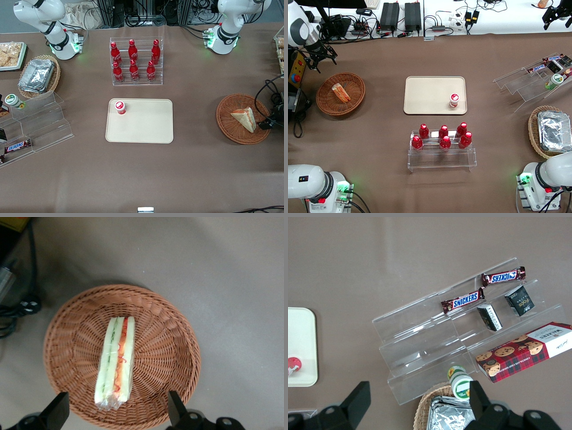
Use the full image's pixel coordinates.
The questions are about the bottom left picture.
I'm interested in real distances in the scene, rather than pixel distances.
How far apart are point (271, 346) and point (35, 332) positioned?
0.499m

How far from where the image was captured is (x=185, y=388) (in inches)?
12.88

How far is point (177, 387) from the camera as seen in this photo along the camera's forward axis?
1.130 feet

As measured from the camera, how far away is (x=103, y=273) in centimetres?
33.9

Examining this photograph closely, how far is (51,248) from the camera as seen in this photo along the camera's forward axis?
1.093 feet

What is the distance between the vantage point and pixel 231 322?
0.345 m

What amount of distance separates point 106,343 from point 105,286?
9.7cm

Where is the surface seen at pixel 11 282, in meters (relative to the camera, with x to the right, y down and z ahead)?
(-0.255, -0.084, 0.331)

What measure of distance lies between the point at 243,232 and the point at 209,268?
0.083 m

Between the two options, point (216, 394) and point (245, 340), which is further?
point (216, 394)

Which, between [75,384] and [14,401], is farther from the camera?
[14,401]

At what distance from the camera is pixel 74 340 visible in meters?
0.348

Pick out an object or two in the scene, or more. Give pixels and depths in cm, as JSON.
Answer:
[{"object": "basket", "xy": [173, 349], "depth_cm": 35.4}, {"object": "sandwich", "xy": [115, 363], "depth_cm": 27.6}]

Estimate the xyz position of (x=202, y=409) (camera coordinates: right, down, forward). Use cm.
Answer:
(13.3, 19.0, 38.7)

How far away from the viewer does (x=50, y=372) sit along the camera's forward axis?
0.323 m

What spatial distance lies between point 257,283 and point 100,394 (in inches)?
13.54

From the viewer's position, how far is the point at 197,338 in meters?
0.355

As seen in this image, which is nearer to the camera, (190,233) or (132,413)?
(190,233)
